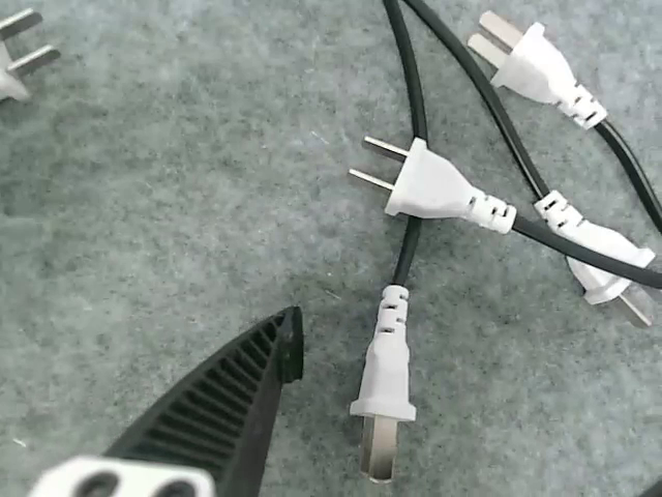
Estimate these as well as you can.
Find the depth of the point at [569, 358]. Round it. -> 16 centimetres
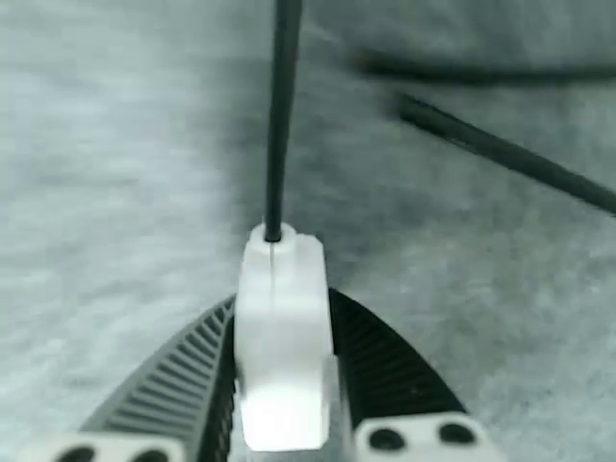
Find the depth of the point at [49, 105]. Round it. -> 11 centimetres
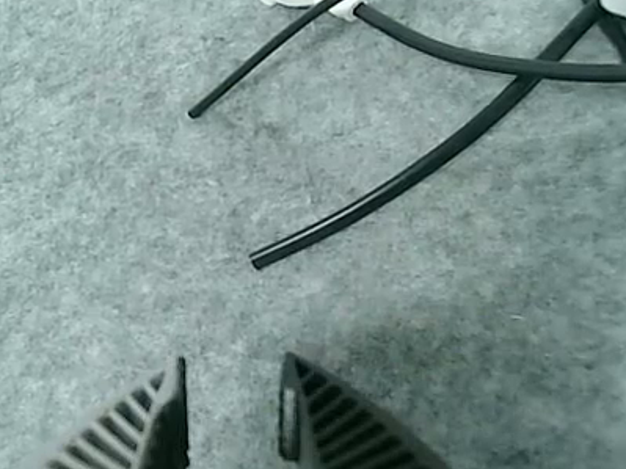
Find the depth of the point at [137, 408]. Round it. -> 11 centimetres
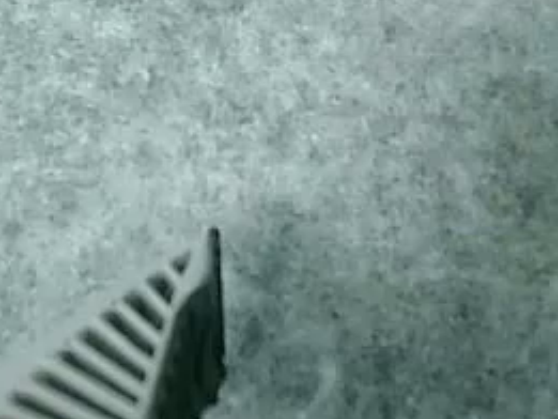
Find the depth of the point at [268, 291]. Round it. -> 16 centimetres
